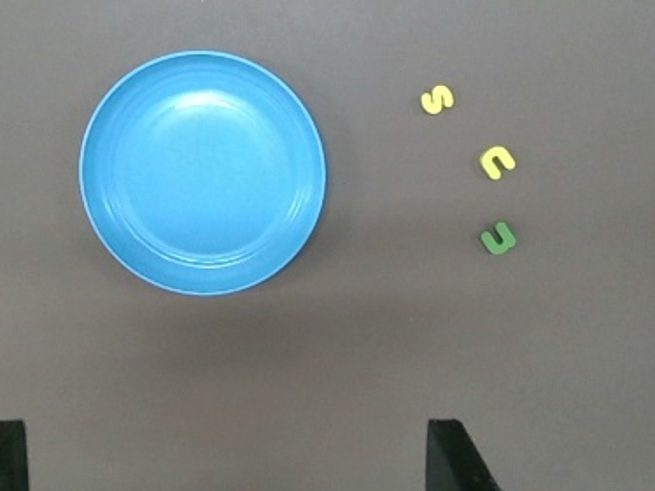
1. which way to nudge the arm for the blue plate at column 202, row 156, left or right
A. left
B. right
A. left
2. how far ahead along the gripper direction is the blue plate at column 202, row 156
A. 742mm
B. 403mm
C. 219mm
B. 403mm
